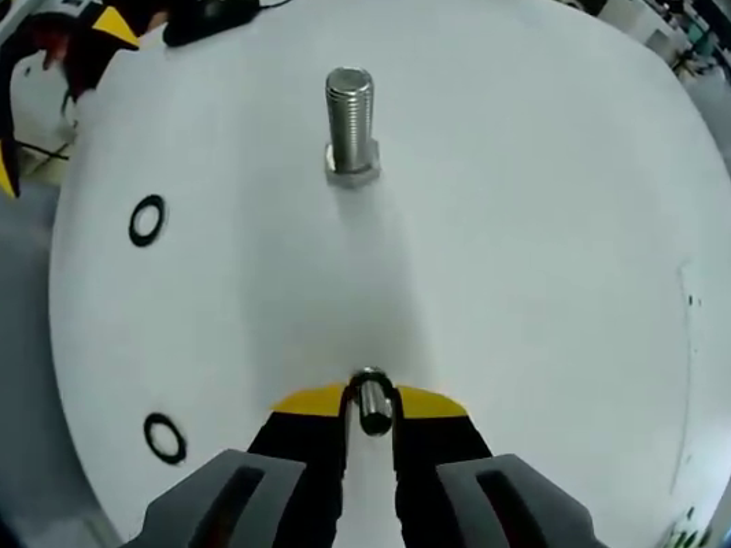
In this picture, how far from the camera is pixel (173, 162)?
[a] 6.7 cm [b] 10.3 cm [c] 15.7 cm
[c]

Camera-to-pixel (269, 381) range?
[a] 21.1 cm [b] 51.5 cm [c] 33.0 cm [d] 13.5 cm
[d]

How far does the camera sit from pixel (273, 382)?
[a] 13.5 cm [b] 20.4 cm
[a]

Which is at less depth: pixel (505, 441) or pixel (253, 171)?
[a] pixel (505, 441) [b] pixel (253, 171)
[a]

